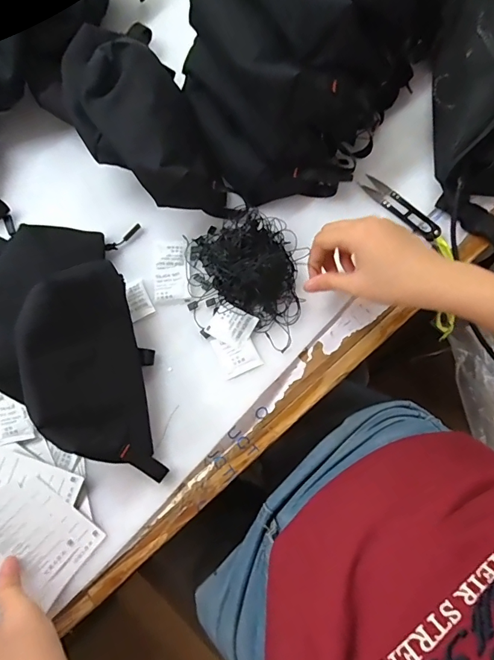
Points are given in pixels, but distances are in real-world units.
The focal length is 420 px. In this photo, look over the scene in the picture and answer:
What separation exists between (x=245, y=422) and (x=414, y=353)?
1.823 ft

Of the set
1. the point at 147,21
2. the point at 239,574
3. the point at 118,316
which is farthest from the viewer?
the point at 147,21

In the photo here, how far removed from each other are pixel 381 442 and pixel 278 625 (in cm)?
19.1

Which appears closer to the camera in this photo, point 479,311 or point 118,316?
point 479,311

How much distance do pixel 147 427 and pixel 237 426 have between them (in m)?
0.088

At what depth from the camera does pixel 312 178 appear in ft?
1.458

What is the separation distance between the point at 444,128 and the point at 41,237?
433mm

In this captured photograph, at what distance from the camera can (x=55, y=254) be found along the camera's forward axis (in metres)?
0.414

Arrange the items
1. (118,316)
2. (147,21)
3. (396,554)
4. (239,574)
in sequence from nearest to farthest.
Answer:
(396,554) → (118,316) → (239,574) → (147,21)

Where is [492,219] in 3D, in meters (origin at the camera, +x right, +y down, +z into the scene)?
(0.264, -0.119, 0.442)

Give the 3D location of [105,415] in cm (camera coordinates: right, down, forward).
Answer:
(-12.3, 7.4, 36.5)

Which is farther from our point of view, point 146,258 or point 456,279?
point 146,258

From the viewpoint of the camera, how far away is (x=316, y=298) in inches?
16.86

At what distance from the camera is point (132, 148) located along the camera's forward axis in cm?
39.1

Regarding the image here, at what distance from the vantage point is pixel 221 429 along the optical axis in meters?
0.417

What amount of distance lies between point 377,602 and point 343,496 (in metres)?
0.101

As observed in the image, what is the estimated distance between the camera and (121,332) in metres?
0.392

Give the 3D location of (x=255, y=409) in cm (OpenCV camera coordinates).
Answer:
(0.8, 8.1, 42.4)

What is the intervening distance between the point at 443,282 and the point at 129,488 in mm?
341

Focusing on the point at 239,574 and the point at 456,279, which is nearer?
the point at 456,279

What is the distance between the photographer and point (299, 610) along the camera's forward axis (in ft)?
1.106

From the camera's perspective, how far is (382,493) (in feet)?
1.198

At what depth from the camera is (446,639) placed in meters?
0.239
